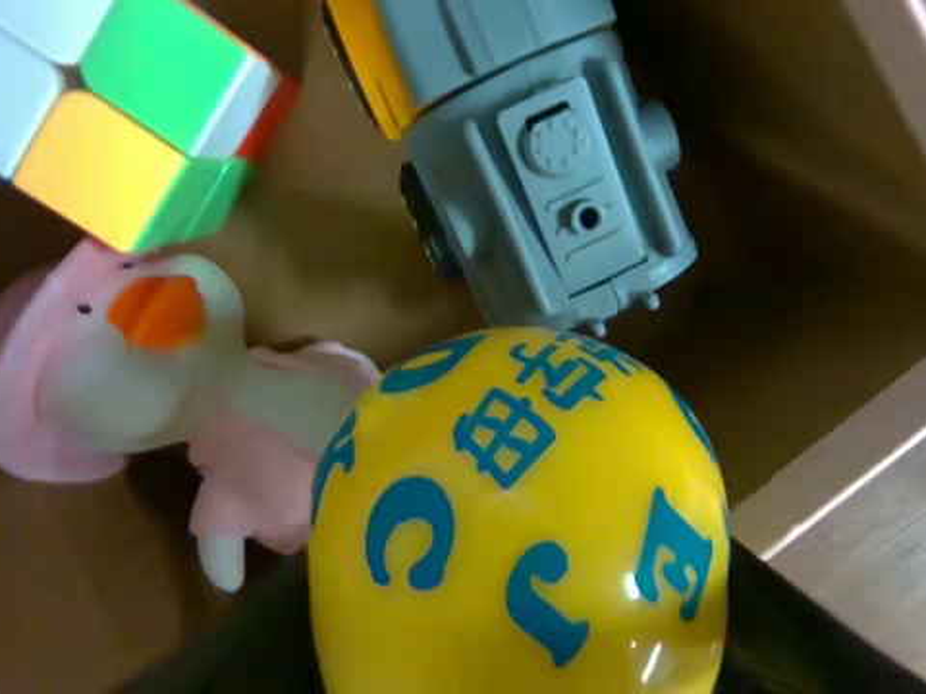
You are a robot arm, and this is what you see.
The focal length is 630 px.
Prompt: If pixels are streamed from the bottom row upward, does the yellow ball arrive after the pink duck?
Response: no

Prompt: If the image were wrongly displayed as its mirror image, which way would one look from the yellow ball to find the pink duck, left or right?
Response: right

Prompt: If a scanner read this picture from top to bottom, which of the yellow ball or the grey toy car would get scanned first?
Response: the grey toy car

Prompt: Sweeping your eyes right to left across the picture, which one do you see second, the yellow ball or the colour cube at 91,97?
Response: the colour cube

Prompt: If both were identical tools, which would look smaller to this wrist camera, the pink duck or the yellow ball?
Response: the pink duck

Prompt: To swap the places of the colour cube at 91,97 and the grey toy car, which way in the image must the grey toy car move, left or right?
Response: left

